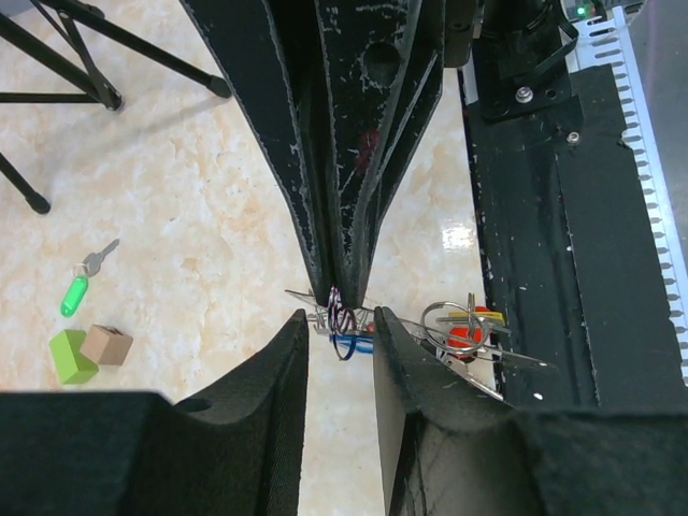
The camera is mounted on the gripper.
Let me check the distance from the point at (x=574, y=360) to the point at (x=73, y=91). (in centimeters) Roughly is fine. 64 cm
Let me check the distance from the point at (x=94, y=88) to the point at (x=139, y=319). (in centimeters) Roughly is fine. 26 cm
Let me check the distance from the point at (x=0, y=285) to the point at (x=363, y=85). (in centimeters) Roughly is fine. 63 cm
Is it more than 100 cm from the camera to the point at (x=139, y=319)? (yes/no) No
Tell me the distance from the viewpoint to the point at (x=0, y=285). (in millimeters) 555 mm
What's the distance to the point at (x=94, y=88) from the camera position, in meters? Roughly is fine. 0.51 m
